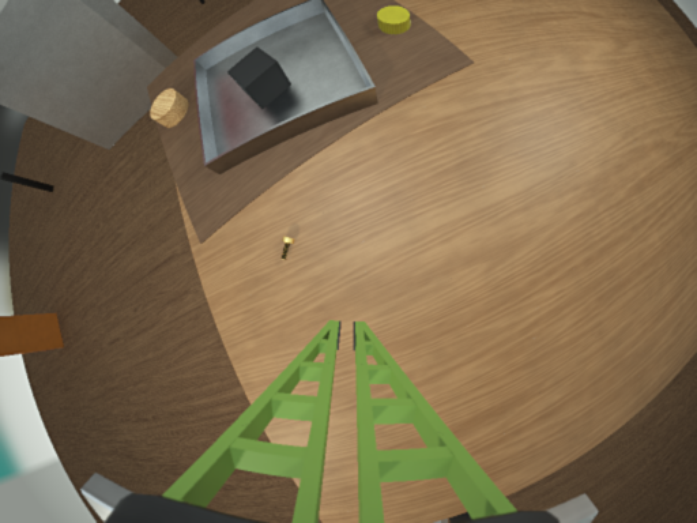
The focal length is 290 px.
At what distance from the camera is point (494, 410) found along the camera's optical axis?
298mm

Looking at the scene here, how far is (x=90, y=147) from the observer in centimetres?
150.5

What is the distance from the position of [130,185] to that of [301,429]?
1752 mm

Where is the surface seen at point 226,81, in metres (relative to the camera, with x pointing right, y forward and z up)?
(-0.207, 0.391, 0.307)

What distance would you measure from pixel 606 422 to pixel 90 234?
2.50 metres

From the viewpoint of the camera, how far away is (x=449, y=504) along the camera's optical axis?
296 millimetres

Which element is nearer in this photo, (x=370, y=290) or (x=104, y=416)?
(x=370, y=290)

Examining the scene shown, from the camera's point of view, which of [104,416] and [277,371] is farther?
[104,416]

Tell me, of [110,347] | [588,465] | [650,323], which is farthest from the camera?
[110,347]

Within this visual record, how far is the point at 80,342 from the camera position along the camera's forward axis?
1.41 metres

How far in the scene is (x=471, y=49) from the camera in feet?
1.07

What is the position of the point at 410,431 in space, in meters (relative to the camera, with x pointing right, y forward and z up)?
(0.079, 0.316, -0.216)

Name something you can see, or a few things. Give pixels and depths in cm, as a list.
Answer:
- bolt (286,245): 34.7 cm
- cap (394,19): 32.3 cm
- tray (309,79): 36.2 cm
- cylinder (169,108): 36.9 cm
- block (260,76): 31.6 cm

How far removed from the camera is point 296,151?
0.36 m

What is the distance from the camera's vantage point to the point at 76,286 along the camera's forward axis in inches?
56.50

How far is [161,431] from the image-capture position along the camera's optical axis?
1.23 meters

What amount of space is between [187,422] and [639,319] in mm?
1765

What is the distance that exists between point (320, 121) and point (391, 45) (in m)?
0.17
